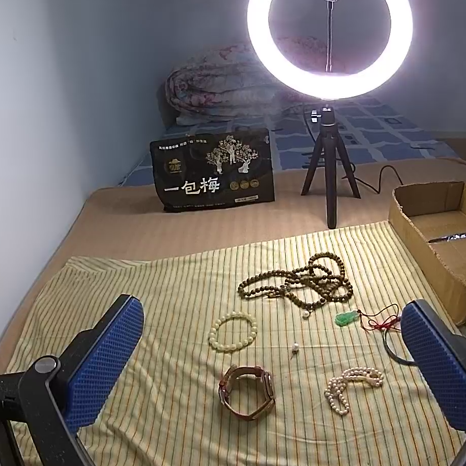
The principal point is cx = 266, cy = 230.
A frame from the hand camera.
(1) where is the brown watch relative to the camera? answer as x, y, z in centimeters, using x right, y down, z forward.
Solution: (-4.2, 17.7, 28.5)
